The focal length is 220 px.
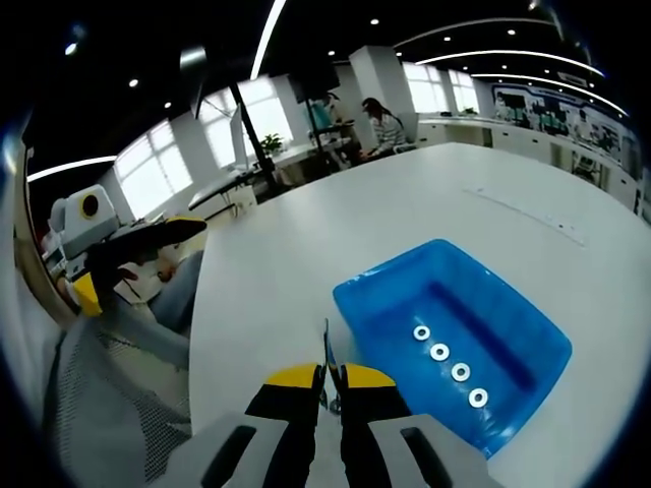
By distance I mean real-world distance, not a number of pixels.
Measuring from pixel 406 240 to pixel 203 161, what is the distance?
4260 millimetres

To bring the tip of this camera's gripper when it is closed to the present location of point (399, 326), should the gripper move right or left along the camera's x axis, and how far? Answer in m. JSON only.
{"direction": "right", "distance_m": 0.062}

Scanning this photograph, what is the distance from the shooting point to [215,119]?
294.3cm

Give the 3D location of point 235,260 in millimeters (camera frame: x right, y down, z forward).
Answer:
(-182, 0, 394)

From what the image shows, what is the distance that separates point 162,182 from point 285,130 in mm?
2648

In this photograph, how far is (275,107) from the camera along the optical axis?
10.751ft

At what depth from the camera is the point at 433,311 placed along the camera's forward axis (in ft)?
0.613

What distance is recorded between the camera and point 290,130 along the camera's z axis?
3.608m

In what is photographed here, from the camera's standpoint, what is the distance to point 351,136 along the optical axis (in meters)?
2.106

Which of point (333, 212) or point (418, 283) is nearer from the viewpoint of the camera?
point (418, 283)

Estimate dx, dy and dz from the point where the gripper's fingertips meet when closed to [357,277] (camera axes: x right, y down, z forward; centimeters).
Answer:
(2.1, -4.8, 5.8)

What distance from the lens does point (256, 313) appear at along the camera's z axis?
10.20 inches

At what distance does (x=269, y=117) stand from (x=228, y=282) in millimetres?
4208

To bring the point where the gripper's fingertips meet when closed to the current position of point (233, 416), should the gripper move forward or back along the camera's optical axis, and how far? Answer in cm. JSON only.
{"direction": "back", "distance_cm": 7.6}

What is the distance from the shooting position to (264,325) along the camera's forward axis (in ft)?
0.785

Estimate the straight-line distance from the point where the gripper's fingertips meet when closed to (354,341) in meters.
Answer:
0.073

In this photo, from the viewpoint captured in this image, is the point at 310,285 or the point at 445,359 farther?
the point at 310,285

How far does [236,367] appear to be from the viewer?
0.197 metres

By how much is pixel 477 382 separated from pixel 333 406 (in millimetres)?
118

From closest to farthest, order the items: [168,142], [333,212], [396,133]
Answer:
[333,212]
[396,133]
[168,142]

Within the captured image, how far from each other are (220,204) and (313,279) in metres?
4.193

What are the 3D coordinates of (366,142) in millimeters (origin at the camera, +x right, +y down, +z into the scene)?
(818, -2513, 4030)

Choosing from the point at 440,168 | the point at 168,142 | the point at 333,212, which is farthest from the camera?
the point at 168,142

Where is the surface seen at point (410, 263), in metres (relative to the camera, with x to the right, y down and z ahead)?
(0.078, 0.003, 0.193)

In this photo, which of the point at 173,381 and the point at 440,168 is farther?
the point at 440,168

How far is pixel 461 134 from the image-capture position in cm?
228.8

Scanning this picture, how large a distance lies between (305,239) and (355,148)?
242.2 cm
